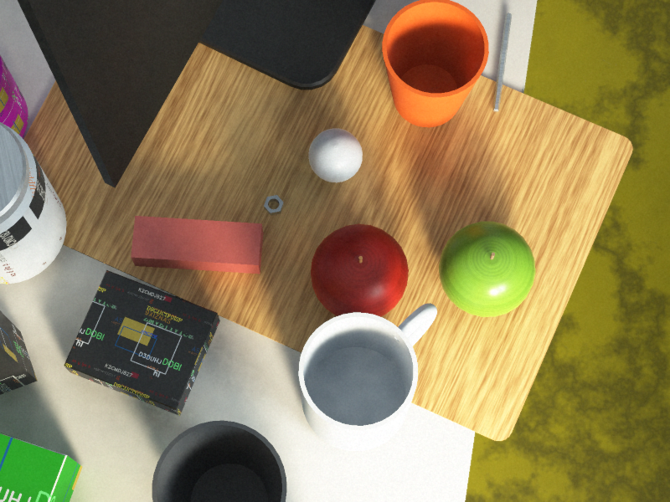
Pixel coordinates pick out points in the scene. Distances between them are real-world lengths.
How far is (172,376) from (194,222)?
113 millimetres

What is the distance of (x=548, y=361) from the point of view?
1.875 metres

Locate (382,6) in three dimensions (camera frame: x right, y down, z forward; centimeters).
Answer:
(3.7, -18.9, 114.7)

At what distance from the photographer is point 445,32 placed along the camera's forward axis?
1.080 metres

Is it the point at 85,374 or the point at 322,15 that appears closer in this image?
the point at 85,374

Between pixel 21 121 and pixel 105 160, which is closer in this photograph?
pixel 105 160

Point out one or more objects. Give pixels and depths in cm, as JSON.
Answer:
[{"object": "box", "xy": [142, 342], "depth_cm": 104.8}, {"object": "mug", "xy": [361, 376], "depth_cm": 106.5}]

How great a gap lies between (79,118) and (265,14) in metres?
0.285

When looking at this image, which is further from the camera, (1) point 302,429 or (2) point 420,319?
(1) point 302,429

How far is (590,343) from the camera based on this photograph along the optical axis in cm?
188.2

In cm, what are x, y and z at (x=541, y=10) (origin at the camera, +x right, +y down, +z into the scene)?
(27.8, -32.5, 200.0)

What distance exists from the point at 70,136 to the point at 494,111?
320 mm

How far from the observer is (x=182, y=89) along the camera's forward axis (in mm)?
1126

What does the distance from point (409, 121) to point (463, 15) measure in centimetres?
10.4

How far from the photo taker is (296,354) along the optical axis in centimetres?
107.6

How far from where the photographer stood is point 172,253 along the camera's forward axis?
106.6 centimetres

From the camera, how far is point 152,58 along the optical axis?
37.56 inches

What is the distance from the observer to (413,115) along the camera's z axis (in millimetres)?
1091
